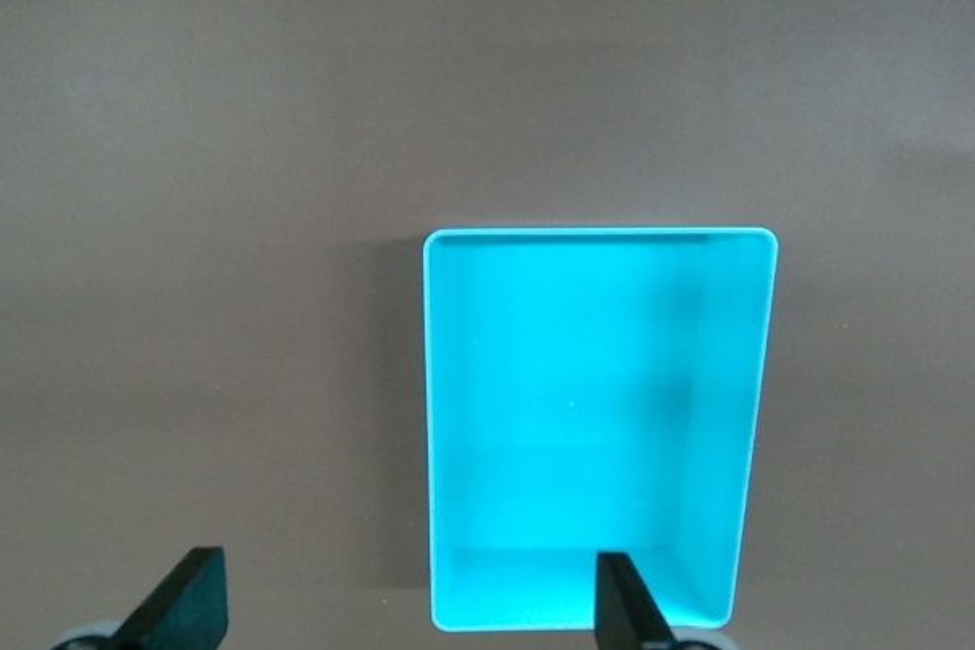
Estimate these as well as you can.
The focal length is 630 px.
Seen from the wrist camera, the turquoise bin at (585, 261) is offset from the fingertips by one hundred twenty-one millimetres right.
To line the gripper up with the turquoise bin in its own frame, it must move eighty millimetres up.
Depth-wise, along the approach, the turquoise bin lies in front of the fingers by three hundred seventy-five millimetres.
